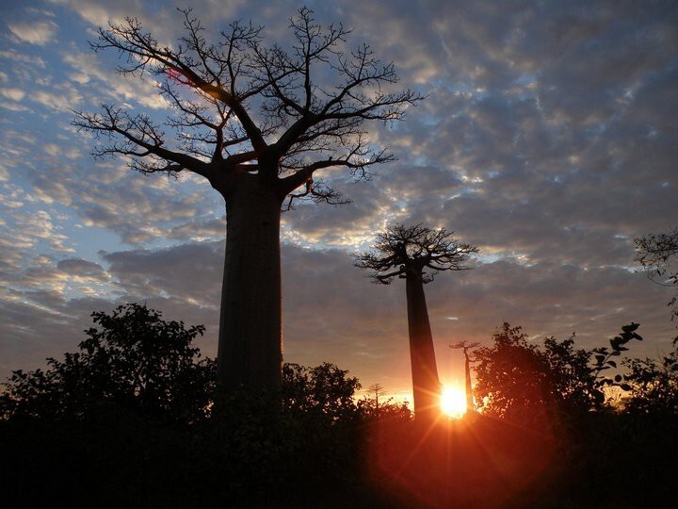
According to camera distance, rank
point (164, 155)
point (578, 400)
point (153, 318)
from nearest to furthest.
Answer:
point (578, 400), point (153, 318), point (164, 155)

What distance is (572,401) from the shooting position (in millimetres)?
5129

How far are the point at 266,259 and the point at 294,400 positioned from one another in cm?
241

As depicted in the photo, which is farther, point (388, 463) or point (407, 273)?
point (407, 273)

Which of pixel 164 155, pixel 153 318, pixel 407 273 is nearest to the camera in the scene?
pixel 153 318

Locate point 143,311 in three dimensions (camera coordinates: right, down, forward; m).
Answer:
(-2.68, 0.78, 7.12)

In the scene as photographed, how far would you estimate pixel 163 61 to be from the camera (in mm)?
8578

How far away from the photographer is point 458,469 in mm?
6457

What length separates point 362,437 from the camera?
227 inches

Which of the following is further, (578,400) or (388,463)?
(388,463)

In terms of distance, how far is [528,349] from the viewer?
8922mm

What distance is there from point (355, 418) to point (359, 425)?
9cm

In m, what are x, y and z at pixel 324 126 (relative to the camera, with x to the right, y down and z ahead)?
(-0.27, -2.39, 9.73)

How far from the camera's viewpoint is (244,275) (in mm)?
7344

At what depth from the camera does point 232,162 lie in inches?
349

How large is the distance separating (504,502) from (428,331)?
34.3 feet

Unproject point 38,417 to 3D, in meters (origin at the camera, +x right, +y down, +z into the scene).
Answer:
(-3.35, 1.81, 5.77)

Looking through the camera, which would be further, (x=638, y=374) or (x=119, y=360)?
(x=119, y=360)

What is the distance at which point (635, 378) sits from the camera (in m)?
4.32

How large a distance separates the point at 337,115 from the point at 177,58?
277 centimetres

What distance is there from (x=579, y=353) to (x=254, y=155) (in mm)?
5987

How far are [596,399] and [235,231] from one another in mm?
5338

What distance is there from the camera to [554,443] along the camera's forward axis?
19.4 ft
